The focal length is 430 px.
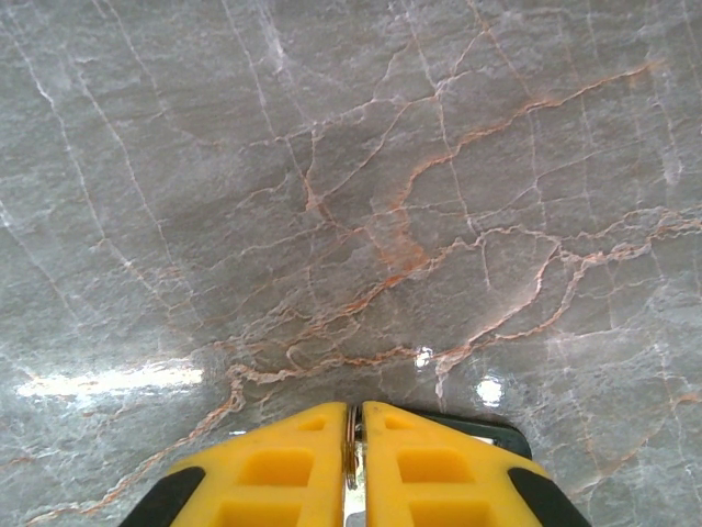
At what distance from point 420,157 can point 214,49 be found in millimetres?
47

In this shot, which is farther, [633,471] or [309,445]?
[633,471]

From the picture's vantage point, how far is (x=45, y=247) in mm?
87

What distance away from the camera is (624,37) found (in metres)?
0.091

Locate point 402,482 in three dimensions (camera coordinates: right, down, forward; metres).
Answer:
(0.007, 0.032, 0.061)

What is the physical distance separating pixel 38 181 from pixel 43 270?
18mm

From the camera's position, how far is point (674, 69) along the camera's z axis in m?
0.094

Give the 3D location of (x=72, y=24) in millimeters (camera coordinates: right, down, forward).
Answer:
(-53, -44, 80)

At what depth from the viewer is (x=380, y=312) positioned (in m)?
0.098

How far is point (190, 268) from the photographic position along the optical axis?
0.091 meters

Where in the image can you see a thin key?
(349, 452)

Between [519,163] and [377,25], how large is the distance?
0.137ft

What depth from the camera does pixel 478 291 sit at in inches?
3.91

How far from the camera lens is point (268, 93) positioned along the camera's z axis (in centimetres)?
8.6

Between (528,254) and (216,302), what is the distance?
7.1cm

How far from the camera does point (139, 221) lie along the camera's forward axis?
0.289ft

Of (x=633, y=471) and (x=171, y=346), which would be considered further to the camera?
(x=633, y=471)
